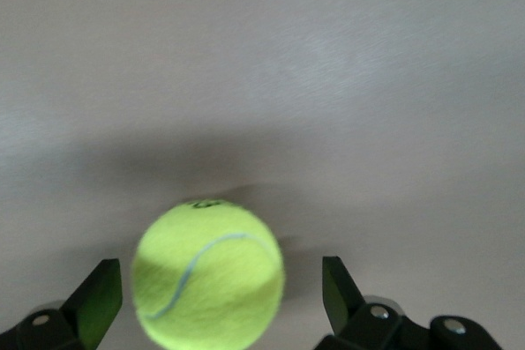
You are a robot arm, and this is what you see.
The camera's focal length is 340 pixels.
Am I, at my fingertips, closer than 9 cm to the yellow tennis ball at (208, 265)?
yes
